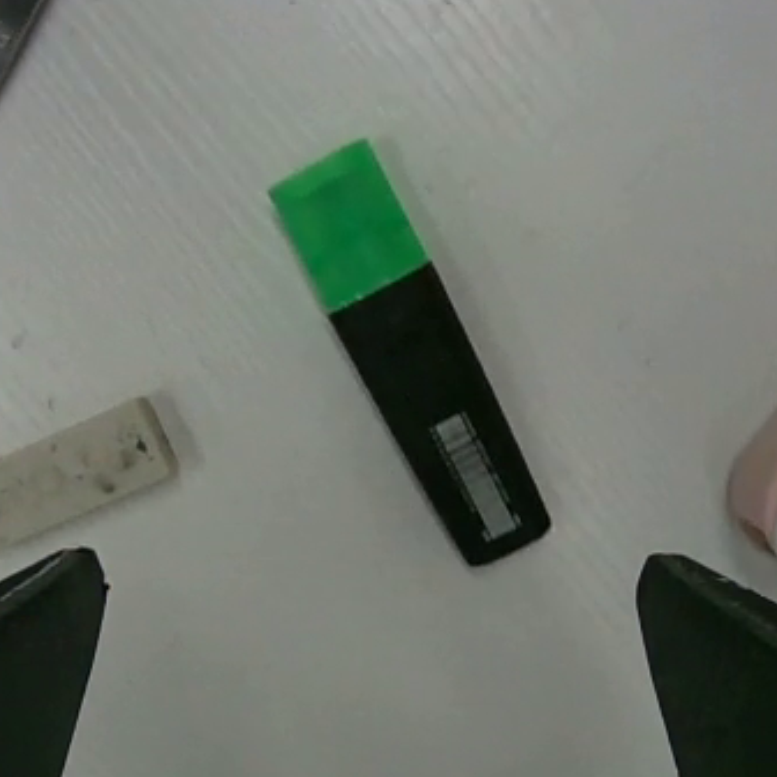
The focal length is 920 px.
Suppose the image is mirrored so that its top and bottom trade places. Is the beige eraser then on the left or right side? left
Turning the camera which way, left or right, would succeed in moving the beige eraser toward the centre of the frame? left
